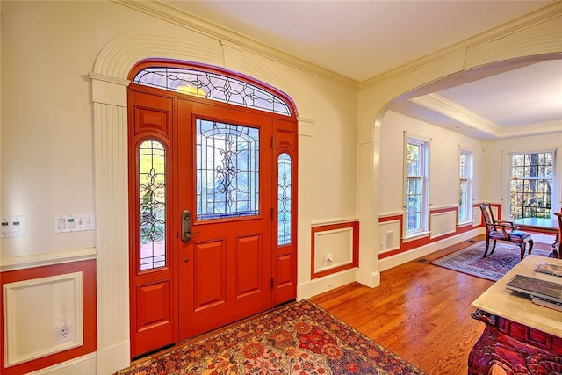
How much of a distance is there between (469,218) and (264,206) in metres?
6.29

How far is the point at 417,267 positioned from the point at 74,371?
14.7ft

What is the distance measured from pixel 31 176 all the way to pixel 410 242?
16.6 ft

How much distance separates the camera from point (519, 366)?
1.09m

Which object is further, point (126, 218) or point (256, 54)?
point (256, 54)

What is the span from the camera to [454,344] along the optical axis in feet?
6.92

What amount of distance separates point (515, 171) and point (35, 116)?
8.96 metres

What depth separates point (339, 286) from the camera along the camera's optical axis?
323 cm

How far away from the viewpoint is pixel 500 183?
6.27m

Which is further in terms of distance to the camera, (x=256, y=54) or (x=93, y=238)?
(x=256, y=54)

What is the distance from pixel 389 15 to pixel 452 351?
2.89 m

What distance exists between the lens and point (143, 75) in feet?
6.39

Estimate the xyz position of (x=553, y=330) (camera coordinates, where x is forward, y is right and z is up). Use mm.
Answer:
(979, 1131, -594)

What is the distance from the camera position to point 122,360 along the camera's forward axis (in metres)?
1.81

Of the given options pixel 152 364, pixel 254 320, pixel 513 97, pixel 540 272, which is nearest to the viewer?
pixel 540 272

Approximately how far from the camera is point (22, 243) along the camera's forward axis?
4.95ft

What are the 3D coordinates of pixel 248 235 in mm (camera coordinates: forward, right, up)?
(2484, -337, -508)

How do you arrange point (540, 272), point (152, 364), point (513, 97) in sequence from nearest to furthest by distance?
point (540, 272), point (152, 364), point (513, 97)

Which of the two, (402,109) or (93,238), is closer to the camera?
(93,238)

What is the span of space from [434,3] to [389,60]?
2.89 feet

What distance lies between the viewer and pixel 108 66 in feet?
5.62

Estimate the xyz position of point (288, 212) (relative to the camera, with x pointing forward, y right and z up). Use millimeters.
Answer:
(2791, 88, -291)

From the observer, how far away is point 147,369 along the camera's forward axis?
1804 millimetres
